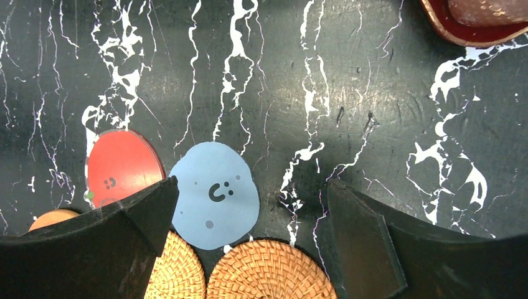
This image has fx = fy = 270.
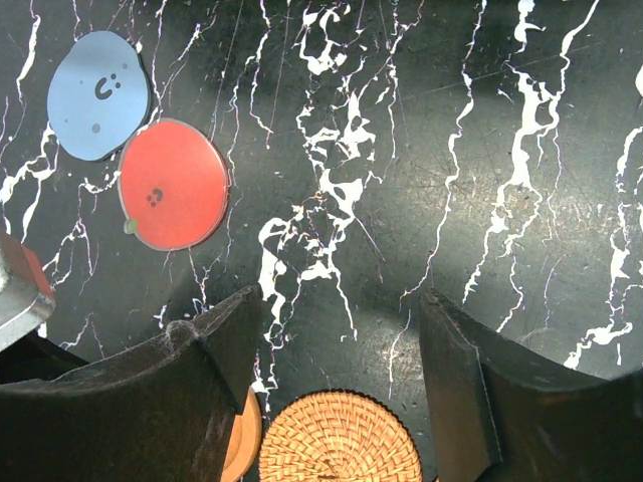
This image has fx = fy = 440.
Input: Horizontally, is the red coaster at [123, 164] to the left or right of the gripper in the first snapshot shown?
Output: left
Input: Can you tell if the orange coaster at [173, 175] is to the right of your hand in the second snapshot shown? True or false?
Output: false
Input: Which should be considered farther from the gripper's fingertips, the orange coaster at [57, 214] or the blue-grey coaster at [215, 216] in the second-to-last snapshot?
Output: orange coaster
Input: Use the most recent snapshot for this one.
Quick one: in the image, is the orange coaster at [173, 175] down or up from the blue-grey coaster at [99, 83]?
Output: down
